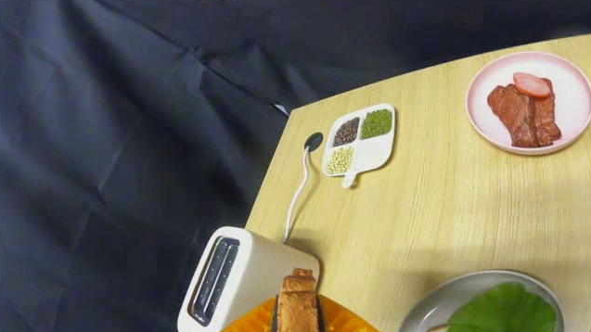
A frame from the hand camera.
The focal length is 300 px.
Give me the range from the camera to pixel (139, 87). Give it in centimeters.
91.4
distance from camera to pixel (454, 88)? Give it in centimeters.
48.1
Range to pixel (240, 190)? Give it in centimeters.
112.0
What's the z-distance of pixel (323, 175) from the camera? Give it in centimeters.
60.8
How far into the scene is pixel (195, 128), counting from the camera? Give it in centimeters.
102.1
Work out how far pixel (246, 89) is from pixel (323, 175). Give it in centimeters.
59.3
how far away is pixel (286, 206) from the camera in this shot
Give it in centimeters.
63.4
